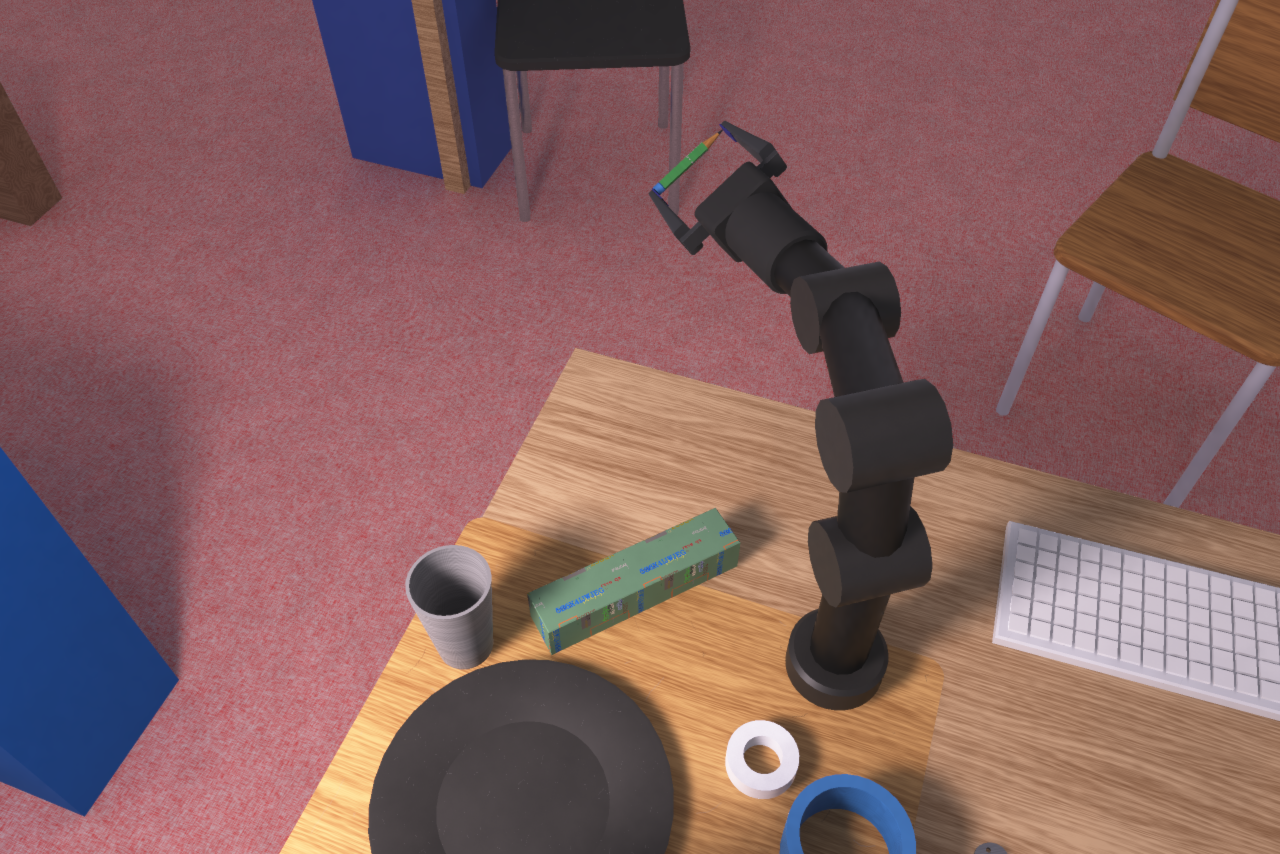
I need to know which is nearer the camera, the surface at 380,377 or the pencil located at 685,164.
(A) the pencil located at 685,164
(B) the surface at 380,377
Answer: A
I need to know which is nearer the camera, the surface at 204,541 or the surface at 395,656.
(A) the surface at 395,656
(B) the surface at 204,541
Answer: A
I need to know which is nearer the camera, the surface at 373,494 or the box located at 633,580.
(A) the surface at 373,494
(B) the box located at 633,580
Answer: B
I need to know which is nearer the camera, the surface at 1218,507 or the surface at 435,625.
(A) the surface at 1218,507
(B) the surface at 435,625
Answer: B
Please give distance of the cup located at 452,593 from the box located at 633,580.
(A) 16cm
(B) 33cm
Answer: A
